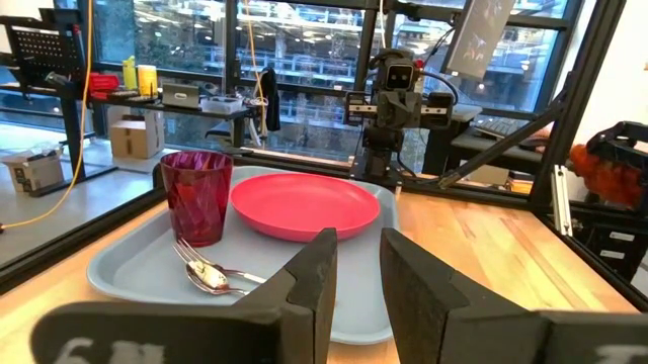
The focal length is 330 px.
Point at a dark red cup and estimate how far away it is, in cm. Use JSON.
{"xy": [196, 171], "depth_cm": 40.8}
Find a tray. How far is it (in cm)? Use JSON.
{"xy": [136, 269], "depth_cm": 38.2}
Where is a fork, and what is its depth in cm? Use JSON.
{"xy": [230, 272], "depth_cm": 39.5}
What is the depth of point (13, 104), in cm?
329.6
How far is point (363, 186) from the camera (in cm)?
69.1
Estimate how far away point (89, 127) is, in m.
3.32
